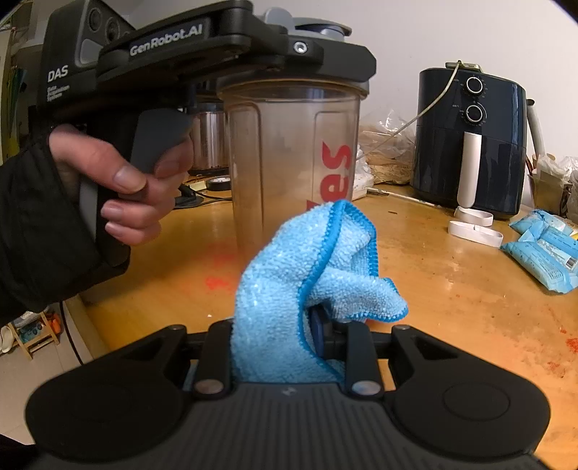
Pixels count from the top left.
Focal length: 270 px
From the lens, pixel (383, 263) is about 270 mm away.
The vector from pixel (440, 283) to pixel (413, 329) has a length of 178 mm.
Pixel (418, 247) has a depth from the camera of 304 mm.
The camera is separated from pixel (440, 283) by 229 mm.
